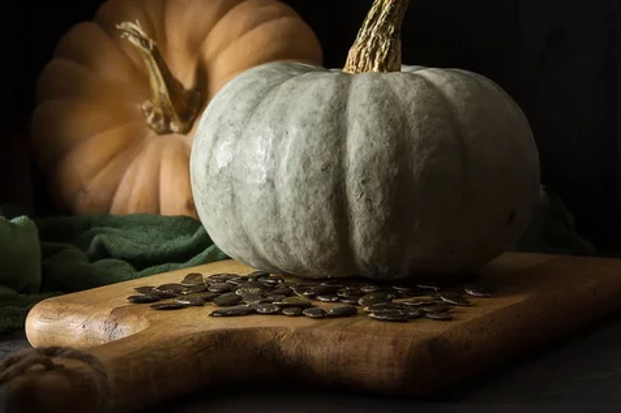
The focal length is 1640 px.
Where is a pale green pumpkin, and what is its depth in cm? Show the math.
Location: (365, 160)
Edge pixels: (191, 168), (538, 155)
Apparent size = √((538 − 191)² + (168 − 155)²) = 347 px
Physical size ≈ 19.1 cm
Distance = focal length × physical size / apparent size = 1640 × 19.1 / 347 = 90.3 cm
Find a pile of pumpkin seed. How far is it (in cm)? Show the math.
Location: (313, 297)
Edge pixels: (128, 297), (491, 295)
Apparent size = √((491 − 128)² + (297 − 295)²) = 363 px
Physical size ≈ 19.4 cm
Distance = focal length × physical size / apparent size = 1640 × 19.4 / 363 = 87.6 cm
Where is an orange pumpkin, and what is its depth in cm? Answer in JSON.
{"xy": [151, 89], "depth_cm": 125.4}
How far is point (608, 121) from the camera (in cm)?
123.8
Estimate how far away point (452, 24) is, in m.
1.284
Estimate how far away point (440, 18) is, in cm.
128.7
